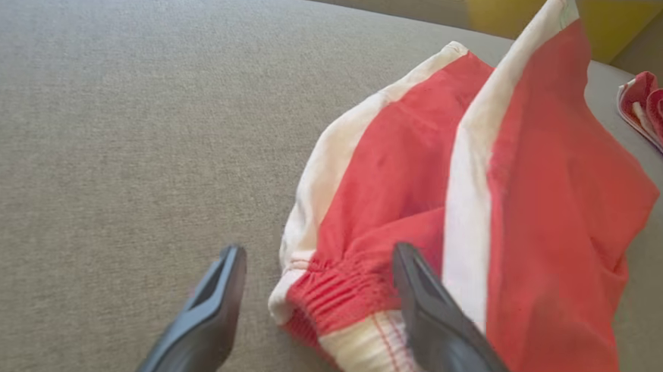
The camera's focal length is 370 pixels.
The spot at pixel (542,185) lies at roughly 7 in from the camera.
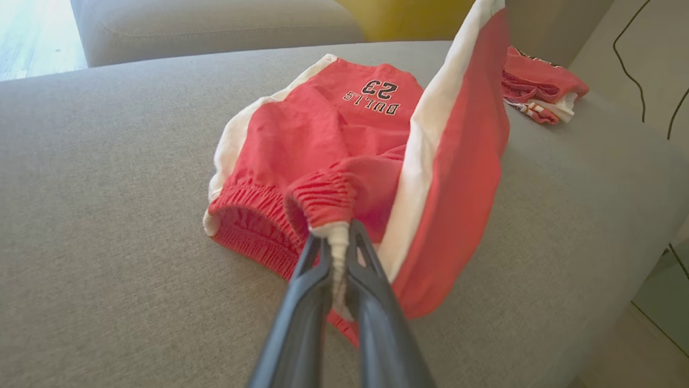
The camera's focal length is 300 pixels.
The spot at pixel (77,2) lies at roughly 22 in from the camera.
